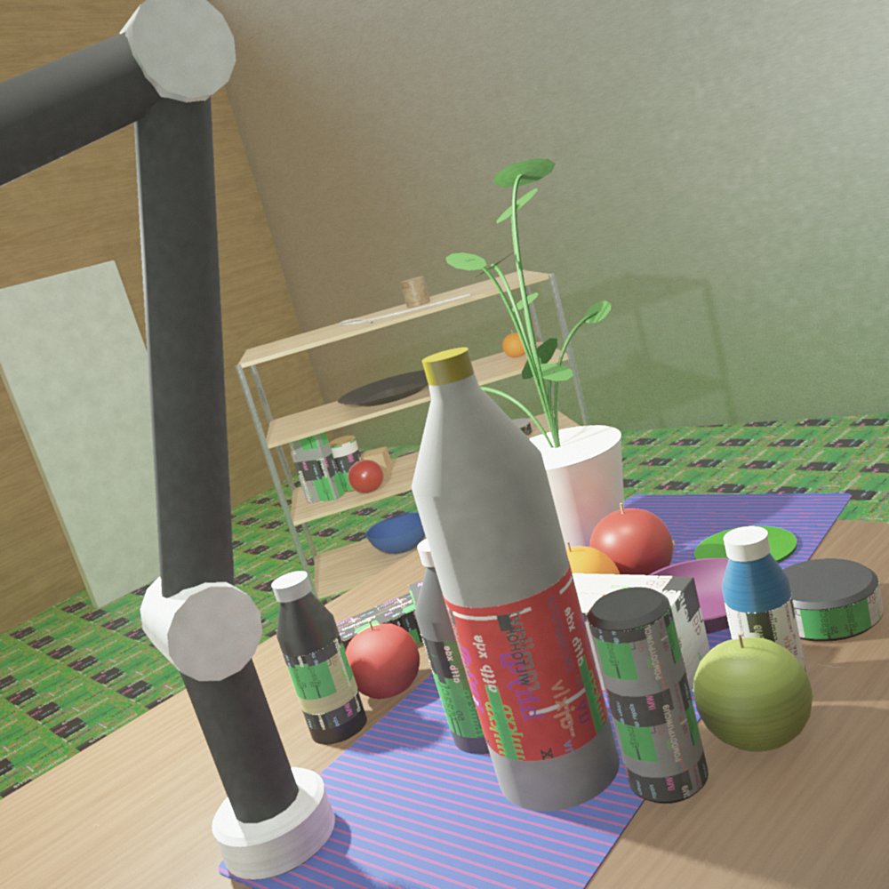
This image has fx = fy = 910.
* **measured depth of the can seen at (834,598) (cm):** 71.3
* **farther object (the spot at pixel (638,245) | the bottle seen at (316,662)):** spot at pixel (638,245)
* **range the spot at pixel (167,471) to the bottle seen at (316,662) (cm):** 24.5
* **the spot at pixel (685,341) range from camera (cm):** 371.3
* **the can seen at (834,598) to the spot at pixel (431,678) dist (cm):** 35.0
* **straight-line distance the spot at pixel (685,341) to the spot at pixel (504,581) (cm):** 331.7
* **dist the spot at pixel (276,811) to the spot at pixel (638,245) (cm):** 334.8
